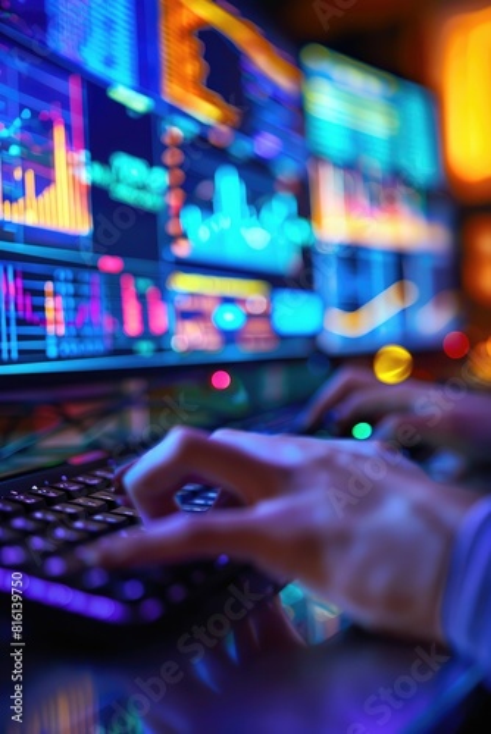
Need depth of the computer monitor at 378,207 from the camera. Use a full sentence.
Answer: Seen from the camera, the computer monitor at 378,207 lies at a depth of 1.31 m.
